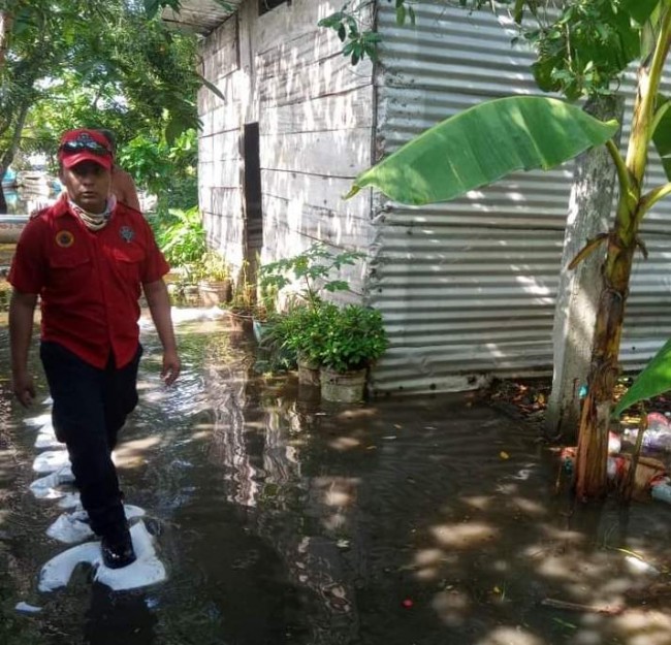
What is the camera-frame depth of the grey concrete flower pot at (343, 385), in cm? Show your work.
Edges: (319, 385), (366, 385)
True size parallel to the image plane: about 36.3 cm
Size in pixels = 366 - 319 = 47 px
Focal length: about 680 px
Distance from the camera = focal length * true size / size in pixels = 680 * 36.3 / 47 = 525.2 cm
